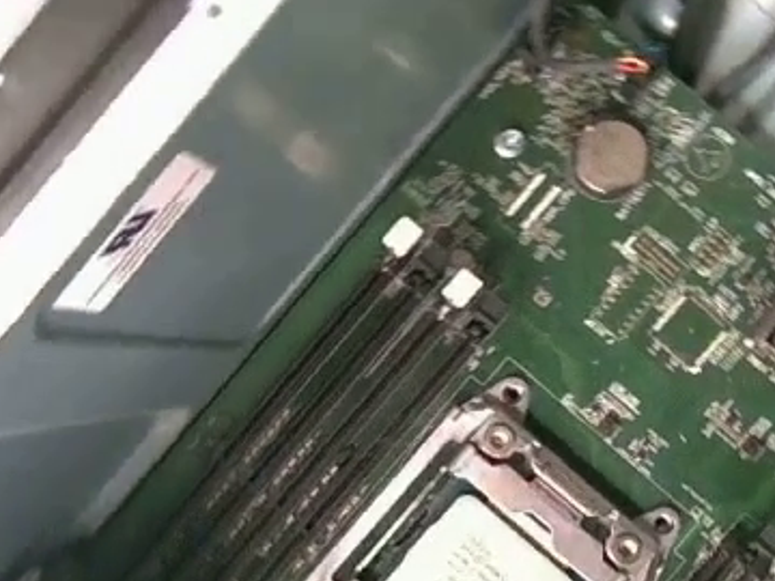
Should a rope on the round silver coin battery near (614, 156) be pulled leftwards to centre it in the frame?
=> yes
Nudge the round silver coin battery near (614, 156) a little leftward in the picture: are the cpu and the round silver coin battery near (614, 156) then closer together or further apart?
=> closer together
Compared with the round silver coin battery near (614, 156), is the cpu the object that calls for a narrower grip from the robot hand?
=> no
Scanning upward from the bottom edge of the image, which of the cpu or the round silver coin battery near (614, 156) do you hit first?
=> the cpu
